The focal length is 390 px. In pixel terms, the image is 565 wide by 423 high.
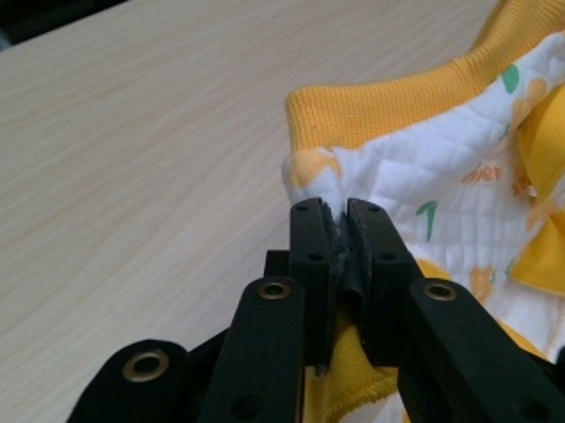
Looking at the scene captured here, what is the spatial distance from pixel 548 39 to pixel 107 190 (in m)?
0.238

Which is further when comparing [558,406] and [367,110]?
[367,110]

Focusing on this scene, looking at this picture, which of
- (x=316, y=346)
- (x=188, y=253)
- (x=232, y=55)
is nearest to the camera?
(x=316, y=346)

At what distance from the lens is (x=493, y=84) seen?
0.115 metres

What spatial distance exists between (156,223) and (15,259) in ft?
0.257

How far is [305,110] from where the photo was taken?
10.7 centimetres

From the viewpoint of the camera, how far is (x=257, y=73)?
311 mm

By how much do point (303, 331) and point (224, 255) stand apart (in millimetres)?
160

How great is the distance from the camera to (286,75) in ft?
1.014

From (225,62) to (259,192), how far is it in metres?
0.139

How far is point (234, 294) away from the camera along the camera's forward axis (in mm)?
204

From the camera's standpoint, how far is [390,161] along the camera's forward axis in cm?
10.4

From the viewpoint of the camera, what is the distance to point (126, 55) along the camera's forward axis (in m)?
0.331

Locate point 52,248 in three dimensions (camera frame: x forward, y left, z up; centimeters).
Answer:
(22.5, 13.1, -2.1)

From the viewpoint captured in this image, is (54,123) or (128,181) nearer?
(128,181)

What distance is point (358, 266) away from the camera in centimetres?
8.6

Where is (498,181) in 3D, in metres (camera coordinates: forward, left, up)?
(0.134, -0.078, 0.011)
